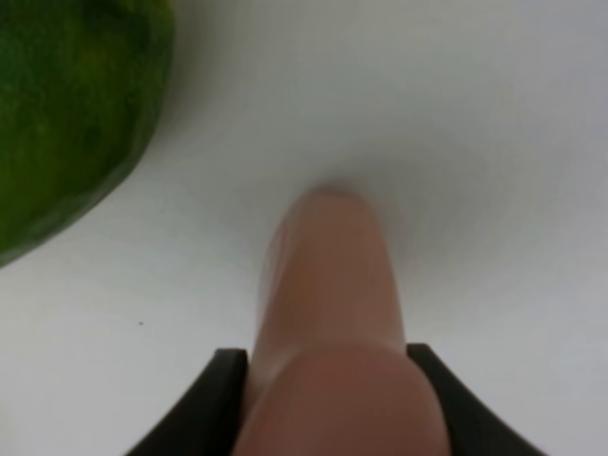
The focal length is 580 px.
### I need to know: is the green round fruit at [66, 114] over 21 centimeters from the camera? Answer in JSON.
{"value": false}

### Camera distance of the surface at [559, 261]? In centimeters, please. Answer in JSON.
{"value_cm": 15.8}

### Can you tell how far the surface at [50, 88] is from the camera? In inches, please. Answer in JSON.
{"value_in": 3.6}

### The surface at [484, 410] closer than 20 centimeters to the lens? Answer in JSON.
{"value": true}

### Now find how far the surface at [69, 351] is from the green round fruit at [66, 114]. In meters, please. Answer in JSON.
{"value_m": 0.094}

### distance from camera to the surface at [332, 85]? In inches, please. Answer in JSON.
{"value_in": 5.6}

